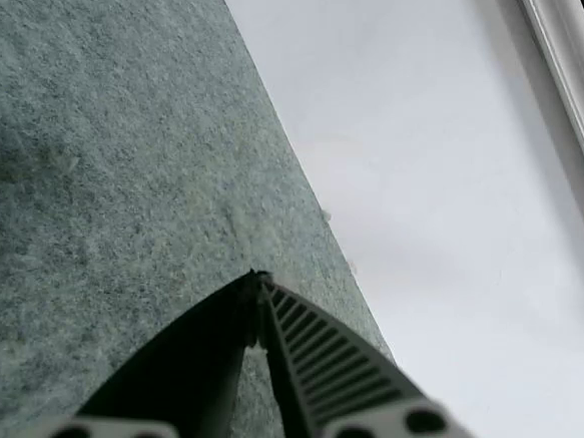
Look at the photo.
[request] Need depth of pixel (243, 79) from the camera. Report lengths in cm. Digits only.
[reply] 41.4
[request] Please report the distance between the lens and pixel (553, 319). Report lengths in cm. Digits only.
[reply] 44.0
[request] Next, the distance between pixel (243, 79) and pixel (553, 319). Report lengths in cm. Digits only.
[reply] 37.1
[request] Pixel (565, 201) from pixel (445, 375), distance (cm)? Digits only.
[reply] 21.5
